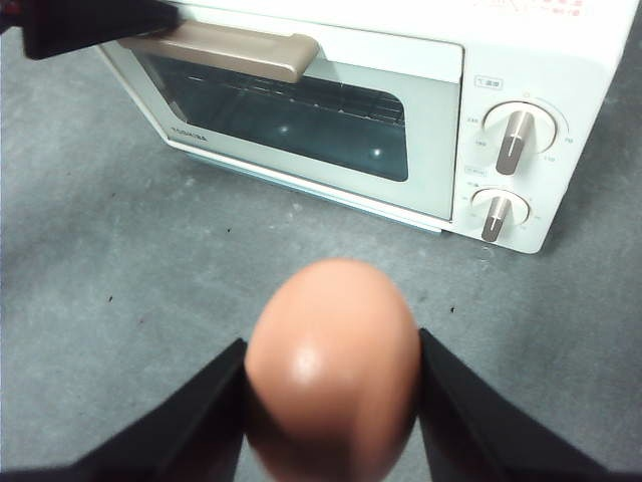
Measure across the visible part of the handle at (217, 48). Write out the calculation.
Actual size: about 2.4 cm
Edge pixels: (215, 67), (221, 26)
Size in pixels = sqrt((221 - 215)^2 + (67 - 26)^2) = 41 px
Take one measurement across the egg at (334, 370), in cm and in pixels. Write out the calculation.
Actual size: about 3.8 cm
Edge pixels: (245, 370), (418, 370)
Size in pixels = 418 - 245 = 173 px
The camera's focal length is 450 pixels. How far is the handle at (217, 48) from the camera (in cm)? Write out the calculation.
Distance from the camera = focal length * actual size / size in pixels = 450 * 2.4 / 41 = 26.3 cm
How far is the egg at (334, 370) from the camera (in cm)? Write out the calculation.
Distance from the camera = focal length * actual size / size in pixels = 450 * 3.8 / 173 = 9.9 cm
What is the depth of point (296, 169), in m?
0.396
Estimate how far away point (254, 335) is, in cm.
10.6
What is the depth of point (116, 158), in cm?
50.7
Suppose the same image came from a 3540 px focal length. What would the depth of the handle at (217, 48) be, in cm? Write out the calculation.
Distance from the camera = focal length * actual size / size in pixels = 3540 * 2.4 / 41 = 207.2 cm
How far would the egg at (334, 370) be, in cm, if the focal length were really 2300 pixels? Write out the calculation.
Distance from the camera = focal length * actual size / size in pixels = 2300 * 3.8 / 173 = 50.5 cm
